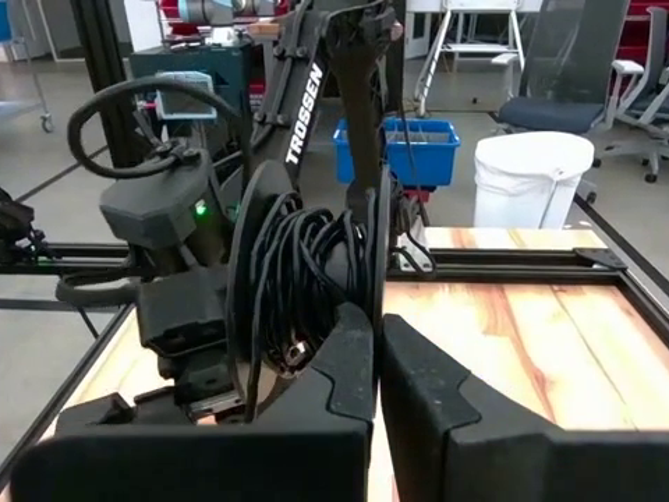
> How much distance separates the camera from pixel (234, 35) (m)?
Pixel (234, 35) sits about 2.23 meters away.
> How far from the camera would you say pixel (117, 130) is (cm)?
Close to 60 centimeters.
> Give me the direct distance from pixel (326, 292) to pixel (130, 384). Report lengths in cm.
Roughly 48 centimeters in a straight line.
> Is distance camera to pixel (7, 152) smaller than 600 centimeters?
Yes.
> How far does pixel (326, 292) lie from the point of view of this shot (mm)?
It's about 128 millimeters away.
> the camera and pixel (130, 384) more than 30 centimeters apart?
Yes.
